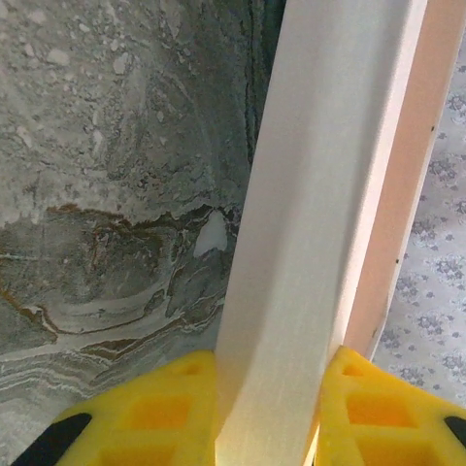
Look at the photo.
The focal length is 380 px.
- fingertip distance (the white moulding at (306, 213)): 4.5 centimetres
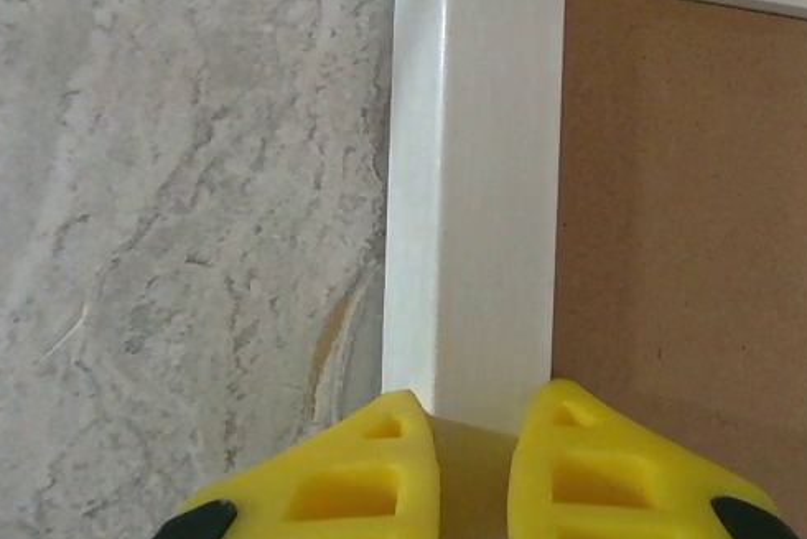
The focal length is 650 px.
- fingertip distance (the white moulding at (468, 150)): 4.0 centimetres
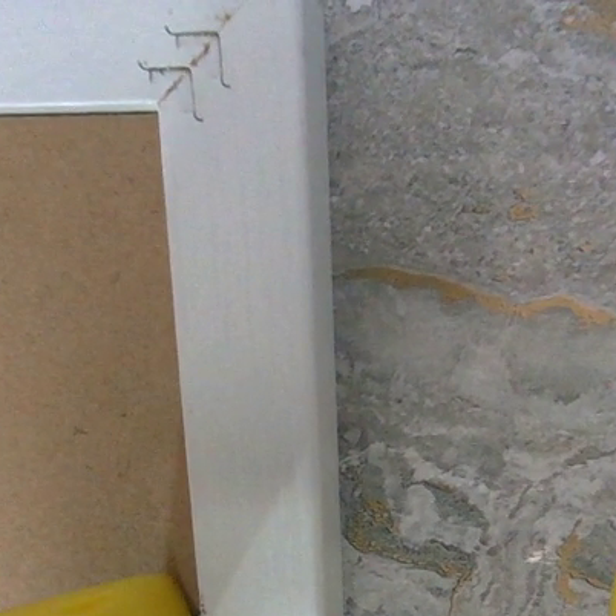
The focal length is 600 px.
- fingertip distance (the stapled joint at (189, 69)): 8.3 centimetres
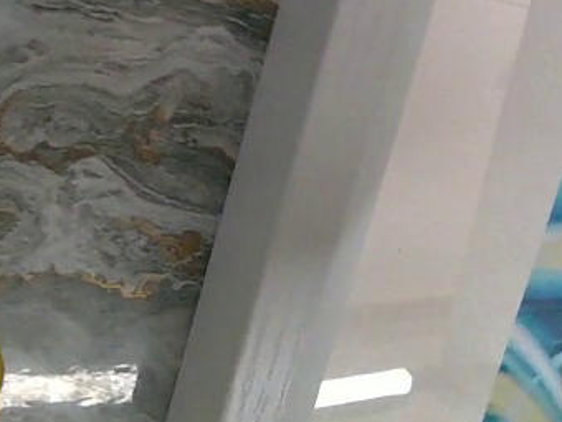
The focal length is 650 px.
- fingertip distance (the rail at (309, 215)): 2.5 centimetres
